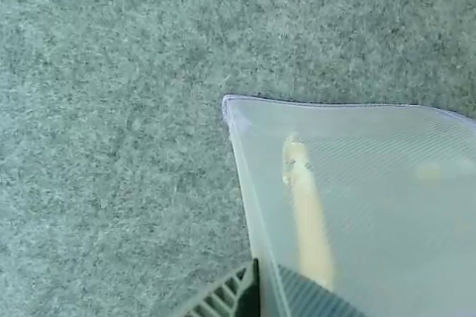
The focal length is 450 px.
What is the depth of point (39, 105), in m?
0.238
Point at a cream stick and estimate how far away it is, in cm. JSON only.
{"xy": [309, 211], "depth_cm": 17.9}
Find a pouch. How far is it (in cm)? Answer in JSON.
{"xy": [427, 221], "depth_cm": 18.5}
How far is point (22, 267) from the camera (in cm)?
24.2
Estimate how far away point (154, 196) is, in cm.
25.1
